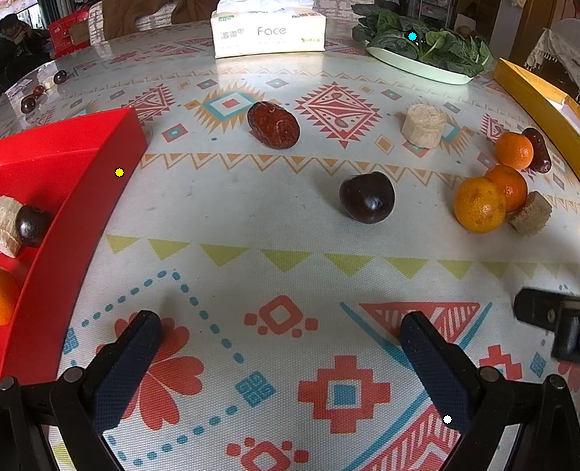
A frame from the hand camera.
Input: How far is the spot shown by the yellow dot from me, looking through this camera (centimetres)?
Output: About 15.3 cm.
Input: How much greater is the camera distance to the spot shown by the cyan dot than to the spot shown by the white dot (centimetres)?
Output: About 20.7 cm.
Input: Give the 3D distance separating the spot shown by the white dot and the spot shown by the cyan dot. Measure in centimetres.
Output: About 39.1 cm.
